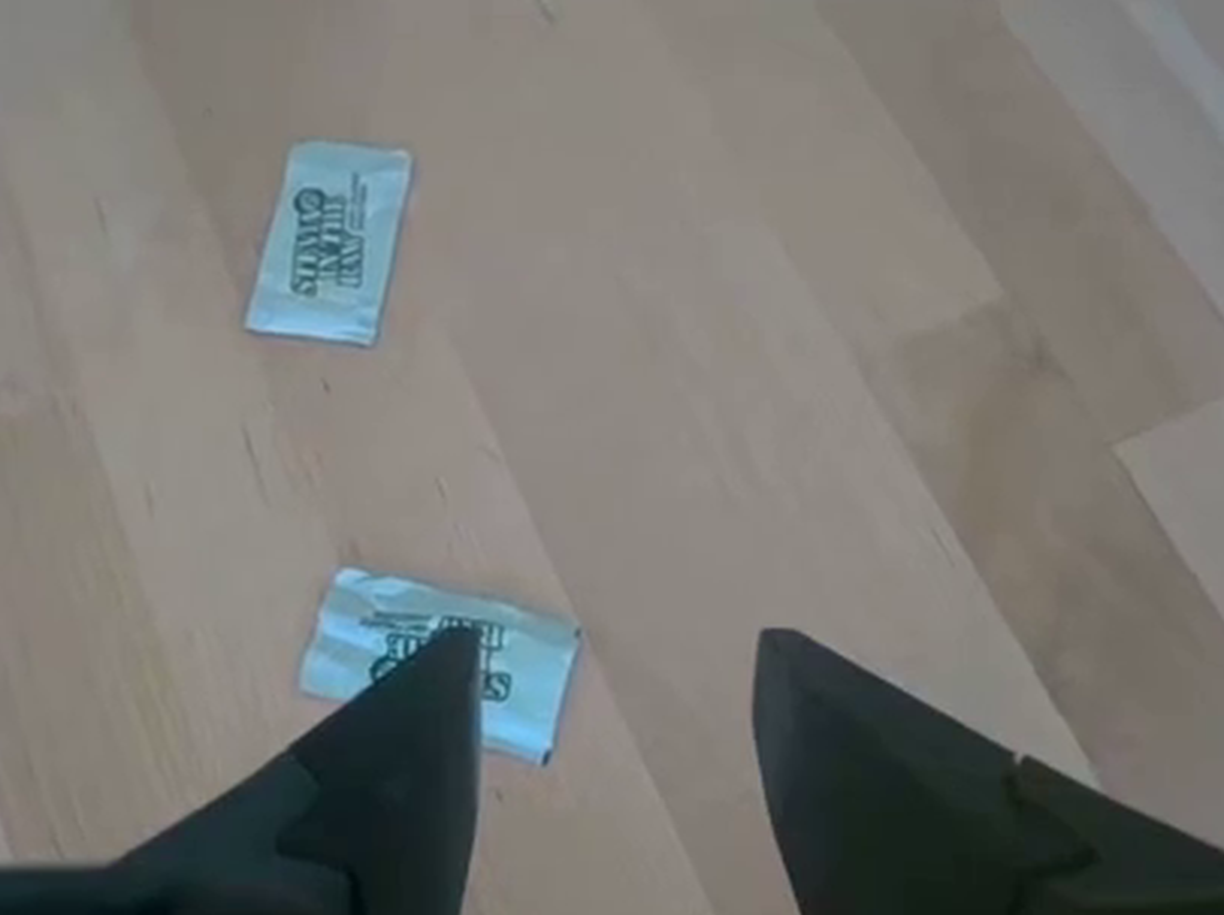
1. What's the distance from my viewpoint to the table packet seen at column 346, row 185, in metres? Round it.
0.27 m
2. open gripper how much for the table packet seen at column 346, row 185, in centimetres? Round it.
3 cm
